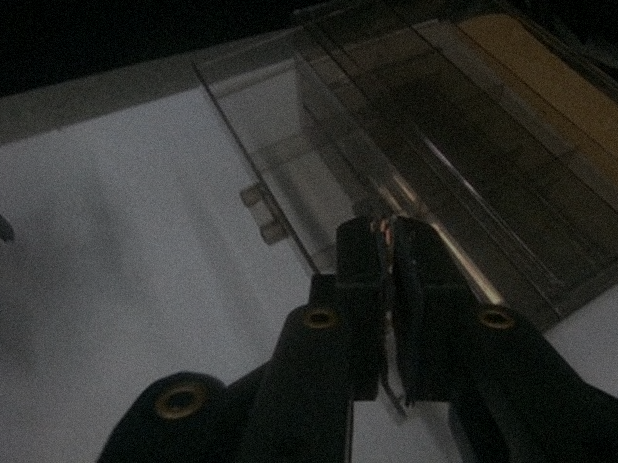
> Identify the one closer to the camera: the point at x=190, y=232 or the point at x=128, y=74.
the point at x=190, y=232
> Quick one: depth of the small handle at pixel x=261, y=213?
about 8.3 in
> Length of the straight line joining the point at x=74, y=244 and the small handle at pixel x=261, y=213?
about 6.7 in
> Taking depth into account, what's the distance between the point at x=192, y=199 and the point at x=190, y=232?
about 1.1 in
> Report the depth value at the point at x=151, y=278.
about 11.3 in
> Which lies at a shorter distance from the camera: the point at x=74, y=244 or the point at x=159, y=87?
the point at x=74, y=244
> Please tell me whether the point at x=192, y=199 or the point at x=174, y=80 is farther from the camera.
the point at x=174, y=80
